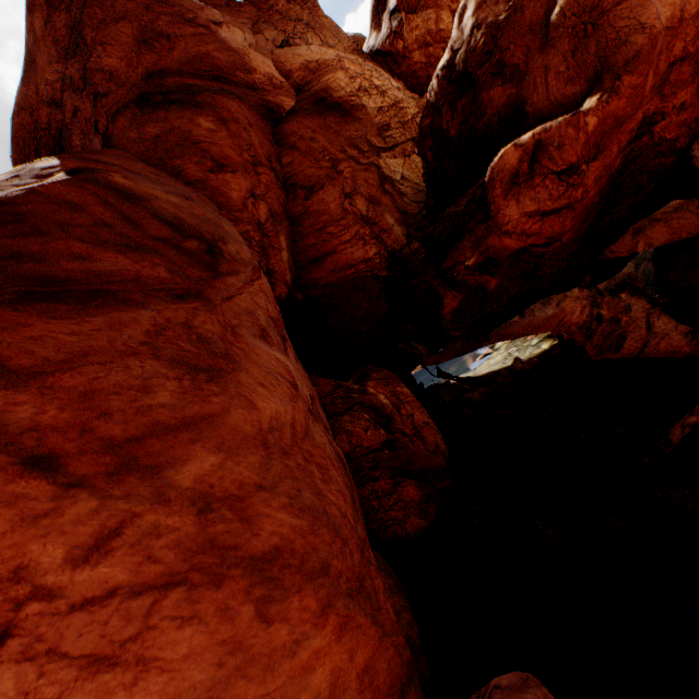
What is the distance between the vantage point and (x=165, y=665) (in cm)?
505

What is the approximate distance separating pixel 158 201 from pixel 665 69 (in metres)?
15.9

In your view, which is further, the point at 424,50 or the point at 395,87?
the point at 424,50

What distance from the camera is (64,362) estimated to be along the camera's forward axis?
20.5ft

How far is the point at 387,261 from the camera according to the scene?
59.8 feet

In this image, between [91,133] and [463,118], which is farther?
[91,133]

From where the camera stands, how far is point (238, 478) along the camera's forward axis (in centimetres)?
680

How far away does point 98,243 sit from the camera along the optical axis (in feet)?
27.7

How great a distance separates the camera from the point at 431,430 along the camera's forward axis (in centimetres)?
1531

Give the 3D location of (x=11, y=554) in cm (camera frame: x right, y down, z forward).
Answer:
(-478, 290, 494)

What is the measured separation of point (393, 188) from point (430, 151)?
9.24 feet

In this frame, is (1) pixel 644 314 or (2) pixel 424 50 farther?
(2) pixel 424 50

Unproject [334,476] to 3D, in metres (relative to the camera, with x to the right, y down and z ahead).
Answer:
(-0.36, 3.09, 8.48)

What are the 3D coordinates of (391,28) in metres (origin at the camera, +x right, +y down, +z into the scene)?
(3.07, -23.43, 25.55)

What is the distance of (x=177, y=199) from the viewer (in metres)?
10.9

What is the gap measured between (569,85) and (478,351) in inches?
1847

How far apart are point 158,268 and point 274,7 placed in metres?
27.8

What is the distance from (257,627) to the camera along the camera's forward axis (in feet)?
18.4

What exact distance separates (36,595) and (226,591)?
2561 millimetres

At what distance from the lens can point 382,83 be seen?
67.6 ft

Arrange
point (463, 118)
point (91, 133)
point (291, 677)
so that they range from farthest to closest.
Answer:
1. point (91, 133)
2. point (463, 118)
3. point (291, 677)

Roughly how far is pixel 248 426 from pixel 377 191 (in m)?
15.3

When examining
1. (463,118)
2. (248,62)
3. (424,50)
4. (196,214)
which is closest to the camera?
(196,214)
